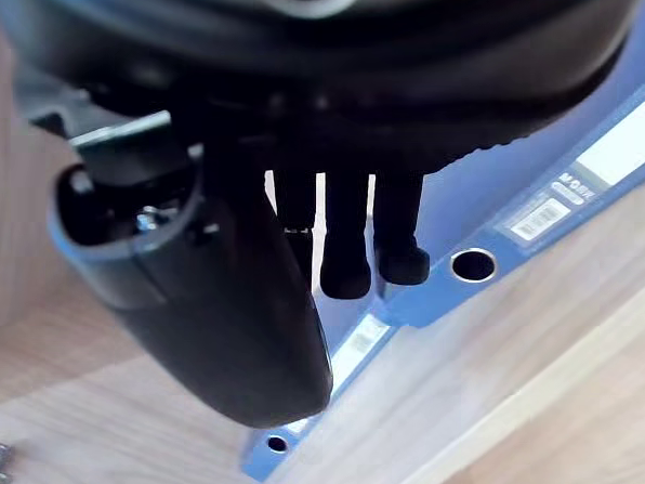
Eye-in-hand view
How much is the distance from the surface at 411,310 to the cabinet shelf near 496,349? Measure in cm. Just the number.
6.9

How far does the cabinet shelf near 496,349 lie from the point of view of this shot? Measure in cm. Just the number.
16.2

Is the surface at 245,283 nearer than 5 centimeters to the camera or not? Return a boolean.
False

At what distance from the camera does the surface at 275,366 appear? Measure in cm. Just the number.
7.7

I want the one farther from the camera, the surface at 381,1 or the surface at 284,404.
surface at 284,404

What's the straight distance from the surface at 381,1 over to the surface at 512,296? Measure in cm. Just the number.
16.8

